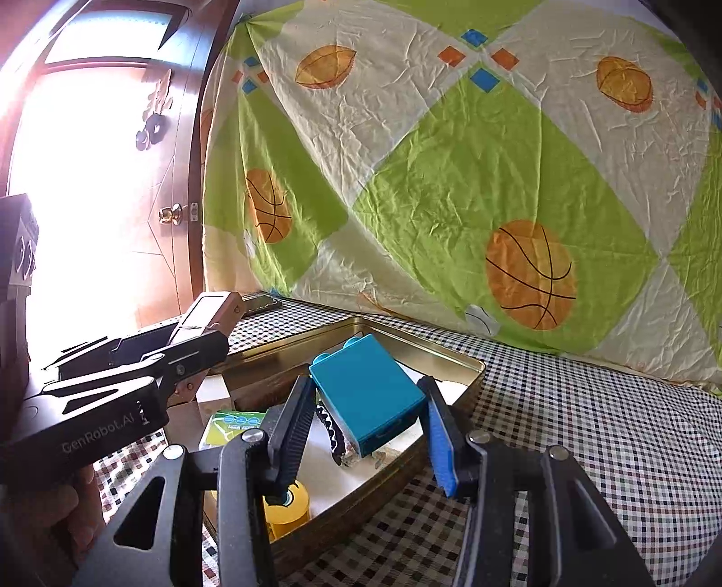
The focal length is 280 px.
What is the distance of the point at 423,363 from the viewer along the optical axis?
333mm

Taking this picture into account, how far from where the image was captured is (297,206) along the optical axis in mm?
506

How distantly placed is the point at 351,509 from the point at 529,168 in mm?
439

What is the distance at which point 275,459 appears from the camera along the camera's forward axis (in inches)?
2.74

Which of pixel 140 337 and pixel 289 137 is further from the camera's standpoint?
pixel 289 137

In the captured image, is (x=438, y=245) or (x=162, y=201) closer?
(x=438, y=245)

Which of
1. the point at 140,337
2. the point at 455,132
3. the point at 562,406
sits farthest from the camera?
the point at 455,132

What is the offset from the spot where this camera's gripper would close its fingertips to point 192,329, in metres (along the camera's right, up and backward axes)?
(-0.107, 0.025, -0.018)

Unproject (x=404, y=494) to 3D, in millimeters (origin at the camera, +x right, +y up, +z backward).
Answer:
(31, -140, -176)

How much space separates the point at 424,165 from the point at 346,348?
0.368 meters

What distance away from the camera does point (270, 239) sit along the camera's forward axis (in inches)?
21.40

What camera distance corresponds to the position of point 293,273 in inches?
21.60

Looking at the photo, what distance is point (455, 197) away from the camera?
14.66 inches

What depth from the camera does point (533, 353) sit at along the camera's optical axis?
40.1 centimetres

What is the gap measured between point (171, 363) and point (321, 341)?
9.95 inches

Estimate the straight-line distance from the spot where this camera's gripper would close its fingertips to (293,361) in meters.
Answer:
0.219

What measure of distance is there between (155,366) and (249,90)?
69.5cm

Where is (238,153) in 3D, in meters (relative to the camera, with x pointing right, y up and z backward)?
(-0.299, 0.373, -0.533)

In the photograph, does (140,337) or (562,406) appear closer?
(140,337)

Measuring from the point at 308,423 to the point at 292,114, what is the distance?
1.867 feet

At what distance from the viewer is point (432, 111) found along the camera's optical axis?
34.1 centimetres

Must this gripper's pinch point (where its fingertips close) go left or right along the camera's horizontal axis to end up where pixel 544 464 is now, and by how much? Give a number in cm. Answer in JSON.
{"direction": "right", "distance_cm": 5.3}

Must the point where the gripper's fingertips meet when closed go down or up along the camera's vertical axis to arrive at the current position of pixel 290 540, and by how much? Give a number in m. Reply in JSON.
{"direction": "down", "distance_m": 0.077}

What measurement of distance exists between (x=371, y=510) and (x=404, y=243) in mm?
383

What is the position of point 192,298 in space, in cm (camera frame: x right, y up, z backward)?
(-50.4, 3.8, -70.5)

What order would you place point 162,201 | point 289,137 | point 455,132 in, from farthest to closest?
point 162,201 → point 289,137 → point 455,132

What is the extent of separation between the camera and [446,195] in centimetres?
37.8
